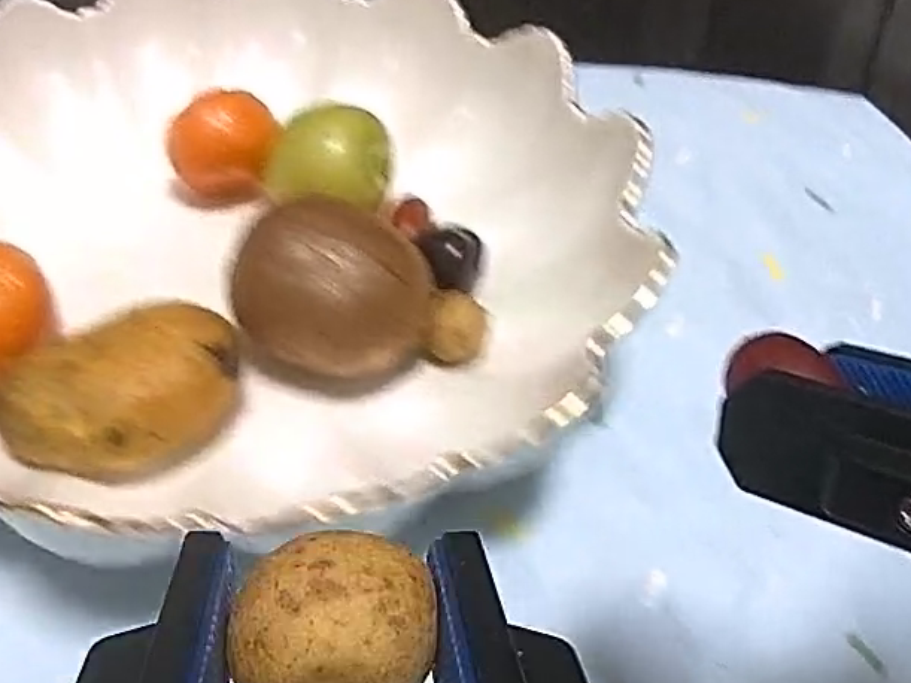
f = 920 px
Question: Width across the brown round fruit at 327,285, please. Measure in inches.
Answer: 2.4 inches

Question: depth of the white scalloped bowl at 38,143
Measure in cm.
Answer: 35.5 centimeters

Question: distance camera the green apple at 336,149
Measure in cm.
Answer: 31.6 centimeters

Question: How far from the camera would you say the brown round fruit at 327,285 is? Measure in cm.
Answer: 26.5 centimeters

